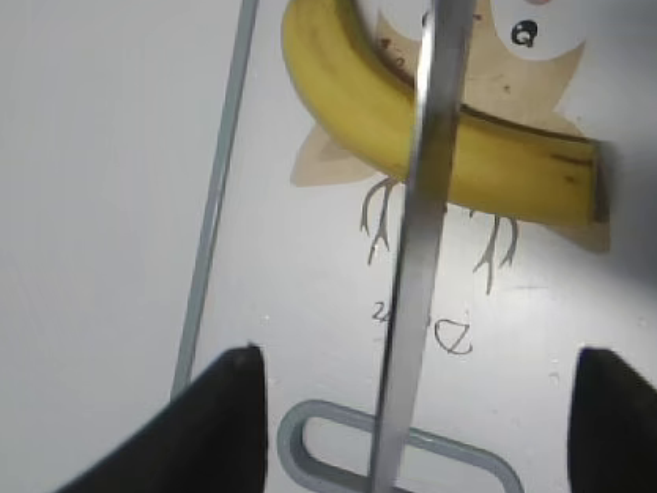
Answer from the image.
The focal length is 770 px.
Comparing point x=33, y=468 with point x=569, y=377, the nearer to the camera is point x=569, y=377.
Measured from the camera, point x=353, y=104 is 30.2 cm away.
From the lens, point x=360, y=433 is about 35.3 cm away.
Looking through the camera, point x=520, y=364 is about 32.2 cm away.
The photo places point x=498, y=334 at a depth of 32.4 cm.
